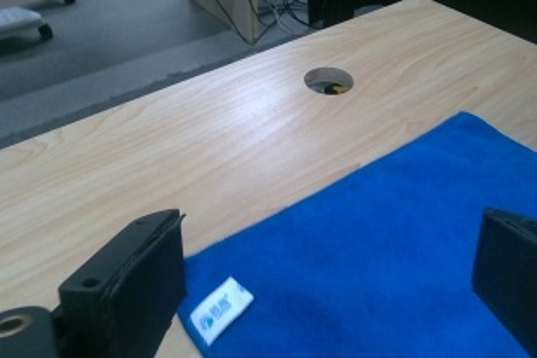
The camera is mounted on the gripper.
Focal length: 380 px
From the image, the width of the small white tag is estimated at 20 millimeters.
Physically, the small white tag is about 33 millimeters in length.
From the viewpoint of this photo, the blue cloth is 209 millimeters away.
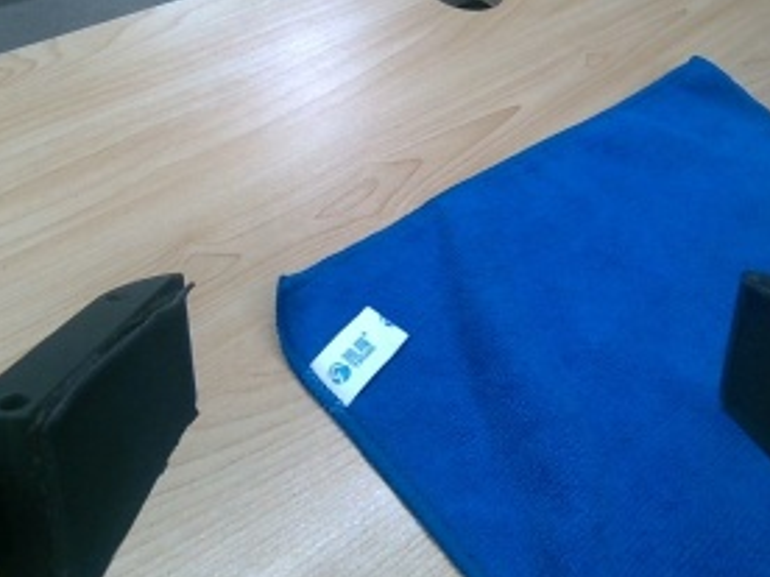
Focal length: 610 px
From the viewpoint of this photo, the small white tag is 228 millimeters away.
